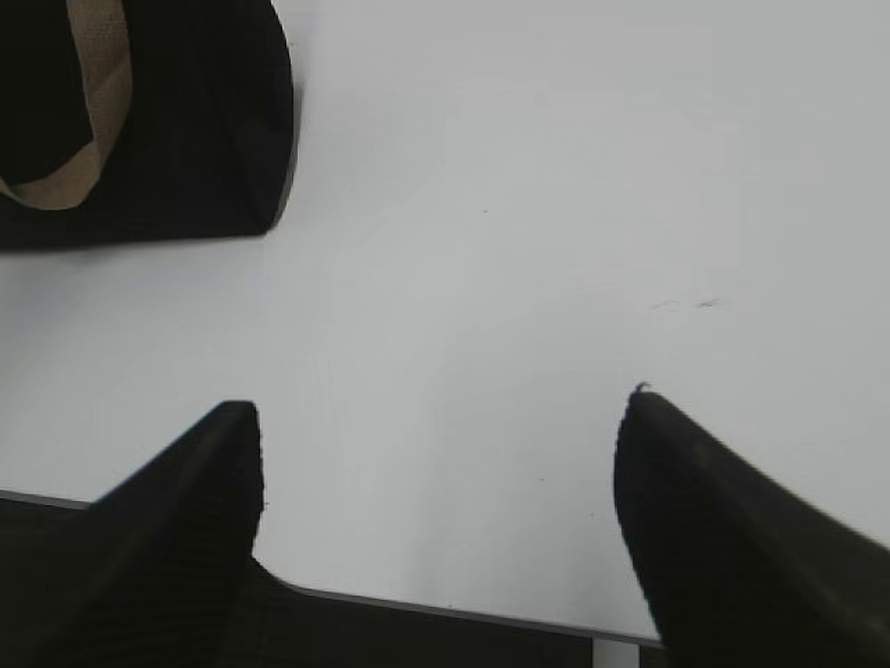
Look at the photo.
Input: Am I, at my fingertips, closer than 40 cm to the bag seen at [181, 125]?
Output: yes
